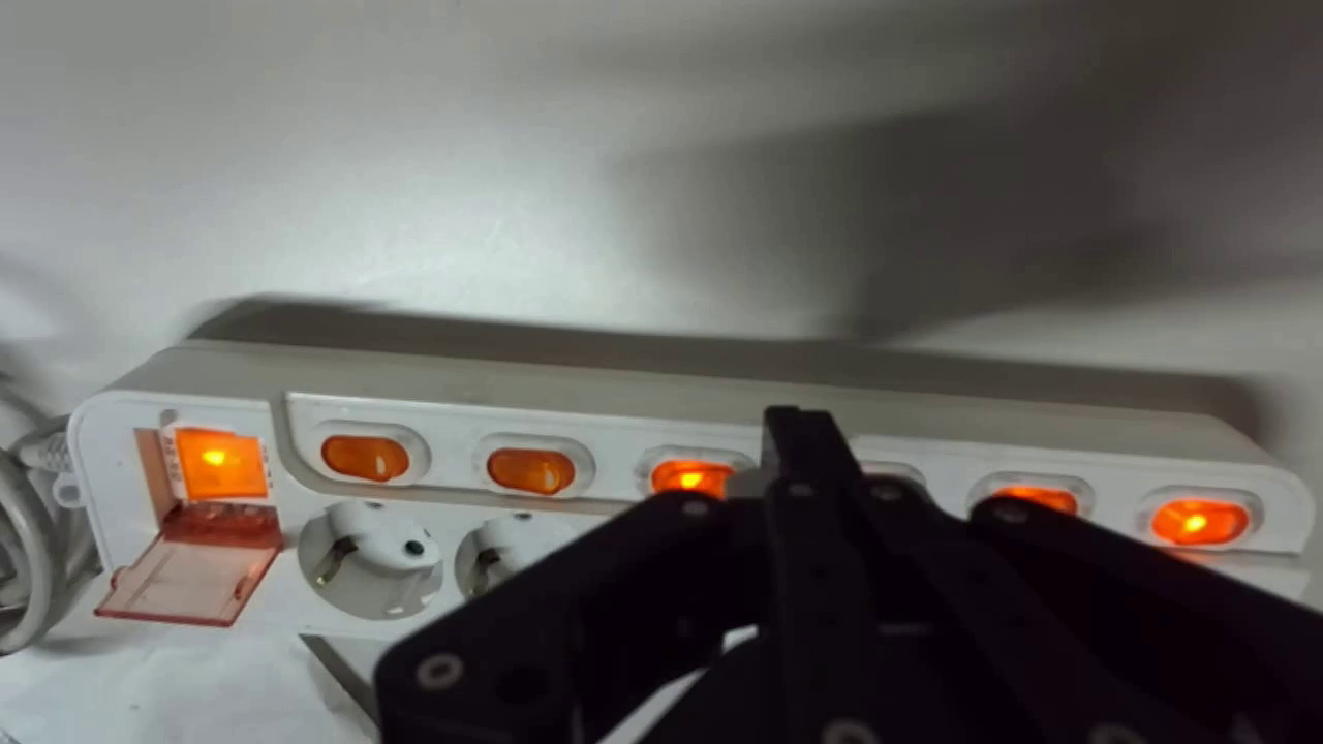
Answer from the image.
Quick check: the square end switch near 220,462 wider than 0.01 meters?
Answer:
Yes.
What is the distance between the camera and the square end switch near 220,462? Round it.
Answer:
0.20 meters.
